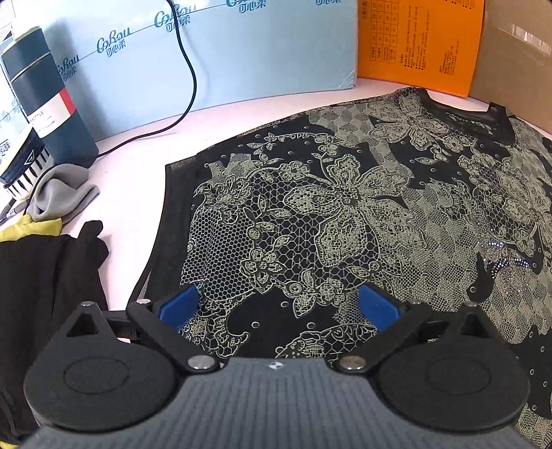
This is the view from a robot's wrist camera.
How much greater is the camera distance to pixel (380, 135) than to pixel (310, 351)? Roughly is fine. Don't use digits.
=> four inches
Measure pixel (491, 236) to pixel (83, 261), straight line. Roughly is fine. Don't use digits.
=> thirteen inches
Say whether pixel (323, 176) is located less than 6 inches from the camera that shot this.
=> no
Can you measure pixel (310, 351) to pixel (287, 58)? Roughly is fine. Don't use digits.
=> twelve inches
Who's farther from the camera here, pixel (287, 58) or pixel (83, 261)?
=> pixel (287, 58)
